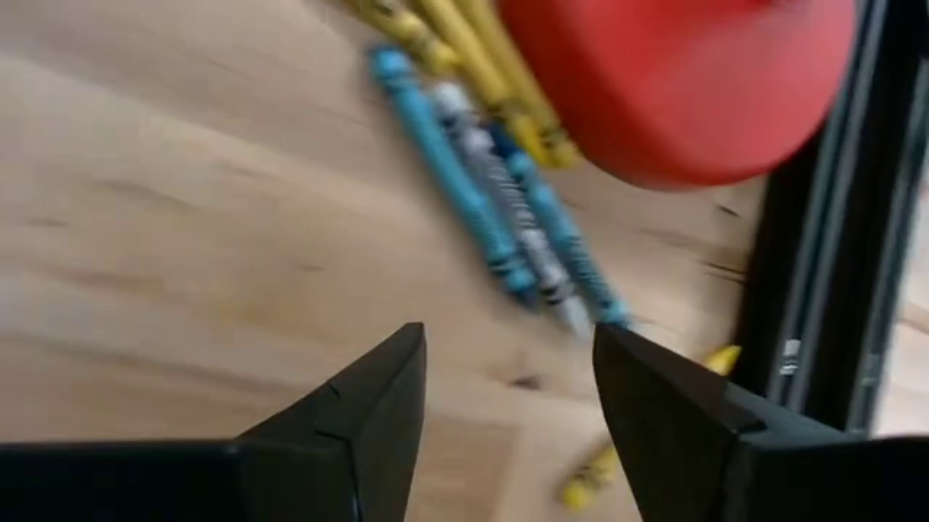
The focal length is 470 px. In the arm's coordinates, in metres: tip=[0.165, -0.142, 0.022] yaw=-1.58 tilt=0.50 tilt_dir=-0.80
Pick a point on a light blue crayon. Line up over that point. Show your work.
Light blue crayon: at (388, 63)
Spot straight below the gripper: (459, 316)
Gap right in the picture ≈ -0.024 m
Gap up in the picture ≈ 0.073 m
Picture right, in the arm's axes = (cos(yaw), sin(yaw)) = (cos(-1.58), sin(-1.58)) = (-0.009, -1.000)
Picture up, in the arm's axes = (-sin(yaw), cos(yaw)) = (1.000, -0.009)
Move = gap right · picture right + gap up · picture up = -0.024 · (-0.009, -1.000) + 0.073 · (1.000, -0.009) = (0.073, 0.023) m
New position = tip + move = (0.165, -0.142) + (0.073, 0.023) = (0.238, -0.119) m
Length of the move = √(0.073² + 0.023²) = 0.077 m
Lined up before the move (within 0.02 m)? 0.077 ≥ 0.02, so no
